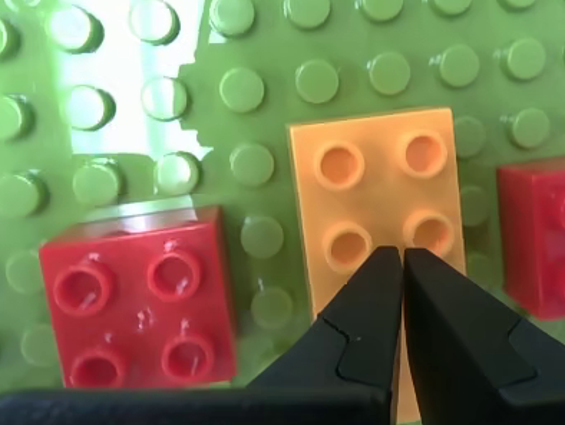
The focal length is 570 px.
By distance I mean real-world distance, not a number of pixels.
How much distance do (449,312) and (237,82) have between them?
0.225 feet

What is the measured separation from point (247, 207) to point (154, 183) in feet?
0.067

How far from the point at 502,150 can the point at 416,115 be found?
33 millimetres

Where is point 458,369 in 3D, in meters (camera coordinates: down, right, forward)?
(0.020, 0.022, 0.070)

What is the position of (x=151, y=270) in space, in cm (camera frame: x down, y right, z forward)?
(1.0, -2.4, 10.8)

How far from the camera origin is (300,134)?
107 millimetres

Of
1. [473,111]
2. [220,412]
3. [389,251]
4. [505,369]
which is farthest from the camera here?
[473,111]

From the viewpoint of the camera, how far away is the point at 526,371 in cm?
5.9

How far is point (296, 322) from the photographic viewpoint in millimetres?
132

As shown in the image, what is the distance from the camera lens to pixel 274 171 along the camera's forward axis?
0.414 ft

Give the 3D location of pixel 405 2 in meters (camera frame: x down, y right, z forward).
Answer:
(-0.046, 0.027, 0.119)

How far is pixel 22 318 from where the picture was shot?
0.131 metres

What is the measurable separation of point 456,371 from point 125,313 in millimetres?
66

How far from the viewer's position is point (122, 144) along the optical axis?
12.4 cm

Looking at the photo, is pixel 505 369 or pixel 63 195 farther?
pixel 63 195

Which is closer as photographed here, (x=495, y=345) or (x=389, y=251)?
(x=495, y=345)

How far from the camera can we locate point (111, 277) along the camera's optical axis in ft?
0.358

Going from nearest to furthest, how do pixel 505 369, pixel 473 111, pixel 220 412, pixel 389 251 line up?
1. pixel 220 412
2. pixel 505 369
3. pixel 389 251
4. pixel 473 111

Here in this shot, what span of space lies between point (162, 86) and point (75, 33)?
0.020m

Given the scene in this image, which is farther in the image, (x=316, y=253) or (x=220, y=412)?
(x=316, y=253)

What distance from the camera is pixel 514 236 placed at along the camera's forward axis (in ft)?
0.404

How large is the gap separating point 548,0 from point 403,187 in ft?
0.190

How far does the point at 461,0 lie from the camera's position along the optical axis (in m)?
0.117
